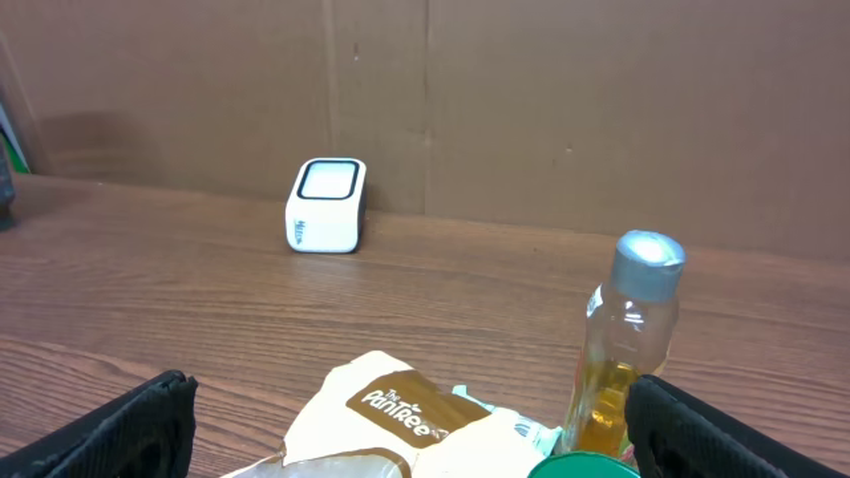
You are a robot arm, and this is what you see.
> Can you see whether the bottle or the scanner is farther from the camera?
the scanner
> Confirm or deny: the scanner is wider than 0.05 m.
yes
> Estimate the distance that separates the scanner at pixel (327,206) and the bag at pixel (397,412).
0.323 m
